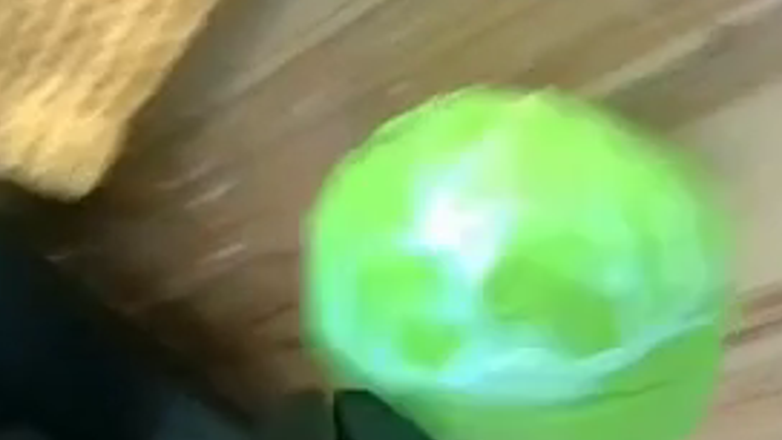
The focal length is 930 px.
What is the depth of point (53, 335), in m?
0.141
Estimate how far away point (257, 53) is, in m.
0.122
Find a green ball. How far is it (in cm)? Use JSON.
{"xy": [518, 237], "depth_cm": 10.4}
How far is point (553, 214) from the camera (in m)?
0.104
